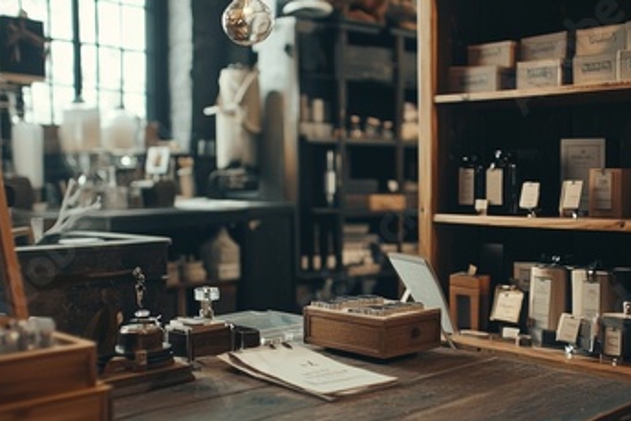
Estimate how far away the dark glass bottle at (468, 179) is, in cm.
316.2
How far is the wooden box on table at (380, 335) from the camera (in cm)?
197.8
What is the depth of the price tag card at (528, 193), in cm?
297.8
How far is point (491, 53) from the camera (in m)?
3.068
